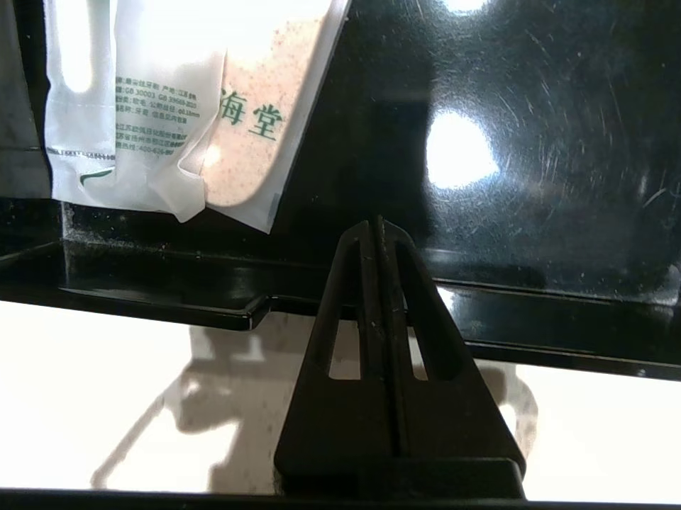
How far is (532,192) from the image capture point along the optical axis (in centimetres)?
13.4

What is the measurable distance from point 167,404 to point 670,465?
182 mm

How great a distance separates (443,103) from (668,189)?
67 millimetres

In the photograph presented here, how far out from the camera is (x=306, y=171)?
0.139m

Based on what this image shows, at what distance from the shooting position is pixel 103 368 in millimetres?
173

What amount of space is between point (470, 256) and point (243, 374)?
91mm

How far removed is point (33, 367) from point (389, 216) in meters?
0.148

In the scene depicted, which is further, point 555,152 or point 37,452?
point 37,452

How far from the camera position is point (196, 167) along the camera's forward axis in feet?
0.448

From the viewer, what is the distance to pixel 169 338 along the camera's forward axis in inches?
6.61

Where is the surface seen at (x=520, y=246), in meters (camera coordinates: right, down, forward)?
(0.054, -0.002, 0.138)

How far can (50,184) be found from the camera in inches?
5.64

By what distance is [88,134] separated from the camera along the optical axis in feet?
0.433

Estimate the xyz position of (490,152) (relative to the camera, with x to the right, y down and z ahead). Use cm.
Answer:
(4.3, -2.9, 13.2)

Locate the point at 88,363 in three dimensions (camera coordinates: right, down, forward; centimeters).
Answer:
(-9.5, 4.1, 17.3)

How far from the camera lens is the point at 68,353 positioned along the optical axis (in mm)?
173

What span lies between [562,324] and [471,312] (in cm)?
2.3

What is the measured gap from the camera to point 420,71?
0.128 metres

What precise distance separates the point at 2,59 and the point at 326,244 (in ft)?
0.336

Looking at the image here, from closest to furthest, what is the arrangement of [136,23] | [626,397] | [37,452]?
1. [136,23]
2. [626,397]
3. [37,452]

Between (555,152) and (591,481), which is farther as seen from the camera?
(591,481)

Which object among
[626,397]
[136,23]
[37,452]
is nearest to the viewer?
[136,23]

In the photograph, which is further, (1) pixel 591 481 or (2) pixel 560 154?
(1) pixel 591 481
